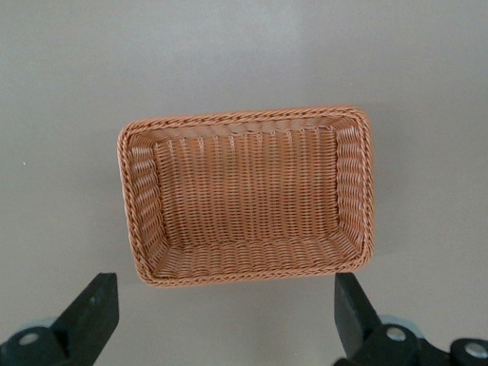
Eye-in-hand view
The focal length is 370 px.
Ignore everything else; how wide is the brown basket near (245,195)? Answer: 241 millimeters
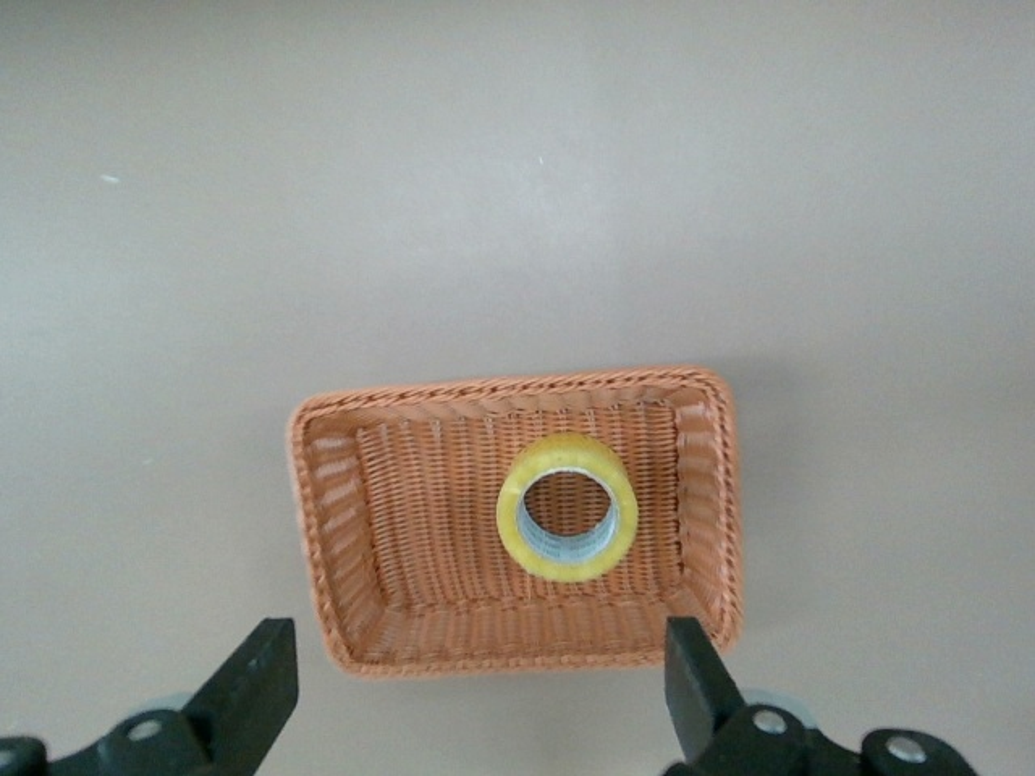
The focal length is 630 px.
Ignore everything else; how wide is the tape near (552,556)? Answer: 111 millimeters
